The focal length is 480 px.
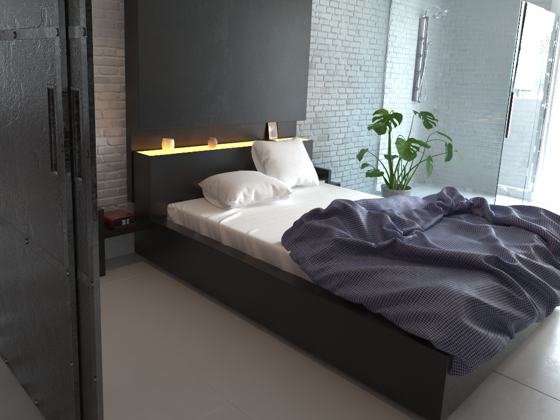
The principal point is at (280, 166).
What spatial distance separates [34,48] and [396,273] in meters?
1.67

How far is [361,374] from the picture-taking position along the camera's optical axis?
212cm

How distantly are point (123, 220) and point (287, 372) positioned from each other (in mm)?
1540

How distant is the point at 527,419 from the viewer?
198 centimetres

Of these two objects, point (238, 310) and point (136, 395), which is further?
point (238, 310)

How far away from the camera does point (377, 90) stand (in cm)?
548

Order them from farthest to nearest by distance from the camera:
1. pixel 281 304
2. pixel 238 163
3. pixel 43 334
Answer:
pixel 238 163, pixel 281 304, pixel 43 334

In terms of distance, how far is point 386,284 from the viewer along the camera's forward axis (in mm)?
2112

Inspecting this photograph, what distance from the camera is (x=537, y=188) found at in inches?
221

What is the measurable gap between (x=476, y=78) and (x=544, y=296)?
3.06 metres

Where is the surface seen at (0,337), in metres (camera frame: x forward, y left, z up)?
(2.20, 1.28, -0.78)

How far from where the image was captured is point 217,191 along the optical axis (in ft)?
11.0

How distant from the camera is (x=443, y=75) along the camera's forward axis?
5.04 metres

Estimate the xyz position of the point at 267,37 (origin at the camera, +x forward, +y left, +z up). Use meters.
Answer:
(3.92, 0.10, 1.05)

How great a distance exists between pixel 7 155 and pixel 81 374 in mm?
859

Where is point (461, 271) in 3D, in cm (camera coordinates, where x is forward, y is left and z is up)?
(215, -81, -47)

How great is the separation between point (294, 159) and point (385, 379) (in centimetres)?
208

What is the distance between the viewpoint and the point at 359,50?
5.13 meters

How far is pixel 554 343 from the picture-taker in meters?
2.58

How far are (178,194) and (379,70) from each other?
9.97 feet

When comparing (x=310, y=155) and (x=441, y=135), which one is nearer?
(x=310, y=155)

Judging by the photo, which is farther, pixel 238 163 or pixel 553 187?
pixel 553 187

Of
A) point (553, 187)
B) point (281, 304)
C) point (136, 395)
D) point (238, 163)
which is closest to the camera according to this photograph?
point (136, 395)
